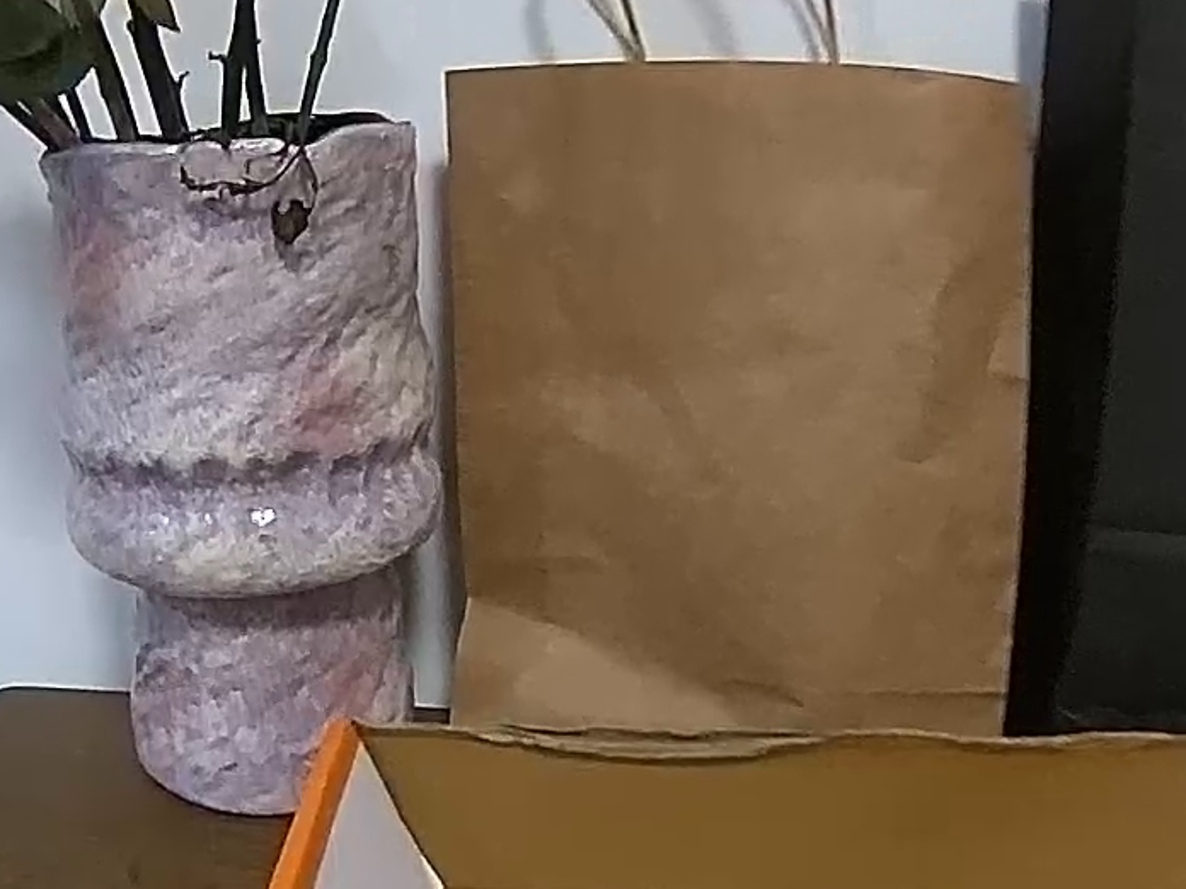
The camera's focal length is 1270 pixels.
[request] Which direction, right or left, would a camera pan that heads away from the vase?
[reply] right
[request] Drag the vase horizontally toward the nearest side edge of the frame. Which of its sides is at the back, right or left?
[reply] right
